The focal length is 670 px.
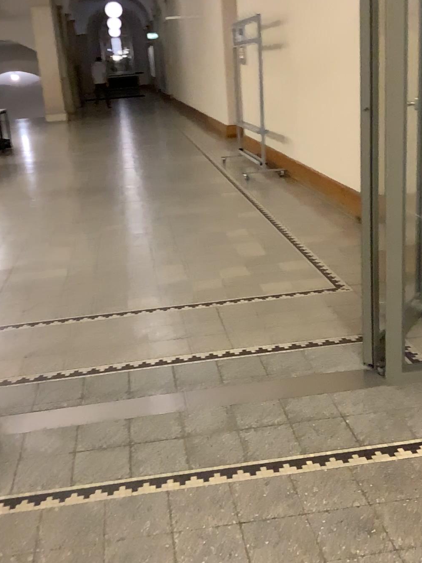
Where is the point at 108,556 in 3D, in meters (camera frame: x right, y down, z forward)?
(-0.29, 0.78, 1.93)

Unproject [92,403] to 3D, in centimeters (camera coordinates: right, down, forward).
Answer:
(-49, 50, 279)

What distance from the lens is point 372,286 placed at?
8.78 ft

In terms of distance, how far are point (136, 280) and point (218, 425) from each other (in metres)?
1.85

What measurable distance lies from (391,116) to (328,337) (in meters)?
1.19

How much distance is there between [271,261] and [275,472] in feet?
7.56

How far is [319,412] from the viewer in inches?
102

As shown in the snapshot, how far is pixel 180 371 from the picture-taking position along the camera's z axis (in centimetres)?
301

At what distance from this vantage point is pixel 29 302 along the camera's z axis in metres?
4.03

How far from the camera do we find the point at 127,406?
108 inches

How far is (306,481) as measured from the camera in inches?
86.4

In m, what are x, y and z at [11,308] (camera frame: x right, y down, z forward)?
(-1.18, 0.16, 3.95)

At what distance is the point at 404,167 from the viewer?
2.50 metres

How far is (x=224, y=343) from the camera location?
129 inches

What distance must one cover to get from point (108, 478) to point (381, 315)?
1.22 metres

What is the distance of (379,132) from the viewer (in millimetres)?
2460

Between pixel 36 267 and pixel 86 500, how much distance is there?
9.06 ft
